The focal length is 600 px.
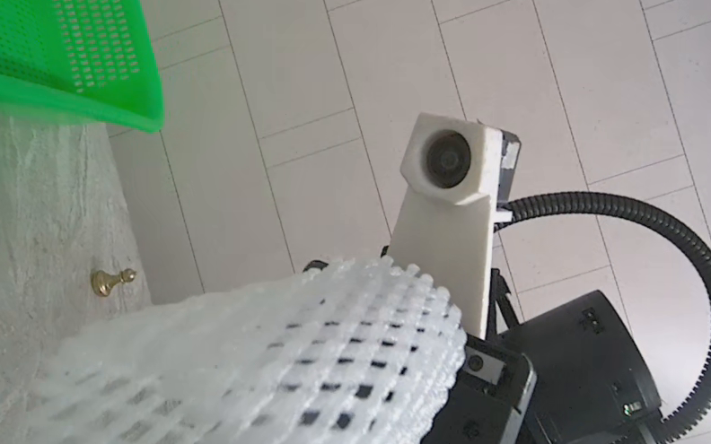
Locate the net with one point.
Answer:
[247, 413]

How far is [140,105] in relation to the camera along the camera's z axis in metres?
0.579

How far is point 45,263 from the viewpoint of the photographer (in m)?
0.479

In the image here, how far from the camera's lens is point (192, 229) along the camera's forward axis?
0.754 m

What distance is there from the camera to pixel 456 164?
24.6 cm

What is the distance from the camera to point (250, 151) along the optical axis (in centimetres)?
74.6

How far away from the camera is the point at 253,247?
29.69 inches

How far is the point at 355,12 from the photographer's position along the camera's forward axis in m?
0.728

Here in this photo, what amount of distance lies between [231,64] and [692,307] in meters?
0.616

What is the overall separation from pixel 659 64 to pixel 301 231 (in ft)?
1.509

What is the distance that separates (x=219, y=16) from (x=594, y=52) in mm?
455

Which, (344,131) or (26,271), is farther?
(344,131)

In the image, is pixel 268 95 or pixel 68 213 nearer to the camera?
pixel 68 213

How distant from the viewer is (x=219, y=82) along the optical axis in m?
0.740

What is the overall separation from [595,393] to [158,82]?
1.588ft

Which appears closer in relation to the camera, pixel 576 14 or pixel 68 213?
pixel 68 213

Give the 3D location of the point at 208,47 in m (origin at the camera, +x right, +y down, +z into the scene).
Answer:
(-0.189, -0.207, 0.737)

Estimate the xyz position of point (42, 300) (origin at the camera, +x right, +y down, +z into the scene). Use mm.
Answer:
(-250, 58, 463)
